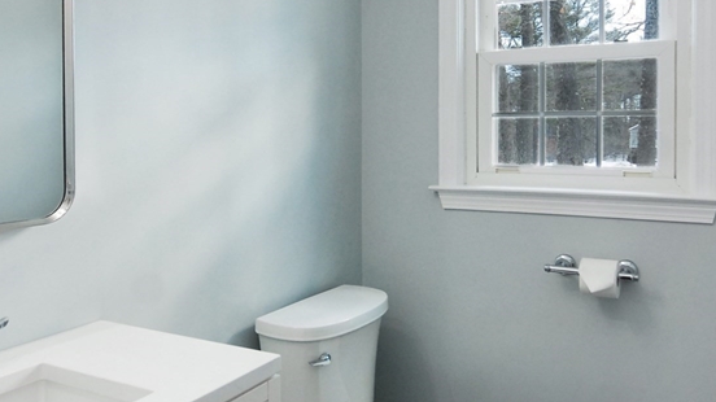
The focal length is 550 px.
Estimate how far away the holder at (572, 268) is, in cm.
171.0
